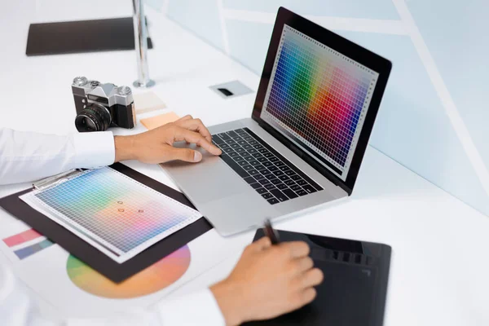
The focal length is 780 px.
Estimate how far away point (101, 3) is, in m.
2.06
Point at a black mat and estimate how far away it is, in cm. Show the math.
Pixel: (81, 37)
Endpoints: (27, 40), (149, 38)
Span in the image = sqrt((149 - 27)^2 + (40 - 38)^2) = 122 px
True span: about 28.7 cm
Depth = focal length * true span / span in the image = 780 * 28.7 / 122 = 183.5 cm
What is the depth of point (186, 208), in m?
1.21
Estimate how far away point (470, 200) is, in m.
1.27
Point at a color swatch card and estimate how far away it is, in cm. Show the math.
Pixel: (112, 211)
Endpoints: (22, 196), (201, 216)
Span in the image = sqrt((201 - 22)^2 + (216 - 196)^2) = 180 px
True span: about 27.5 cm
Depth = focal length * true span / span in the image = 780 * 27.5 / 180 = 119.2 cm
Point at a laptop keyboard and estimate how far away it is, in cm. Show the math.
Pixel: (263, 166)
Endpoints: (214, 134), (305, 195)
Span in the image = sqrt((305 - 214)^2 + (195 - 134)^2) = 110 px
True span: about 18.1 cm
Depth = focal length * true span / span in the image = 780 * 18.1 / 110 = 128.3 cm
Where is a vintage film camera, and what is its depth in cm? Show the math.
Pixel: (102, 105)
Endpoints: (73, 96), (135, 116)
Span in the image = sqrt((135 - 73)^2 + (116 - 96)^2) = 65 px
True span: about 11.7 cm
Depth = focal length * true span / span in the image = 780 * 11.7 / 65 = 140.4 cm
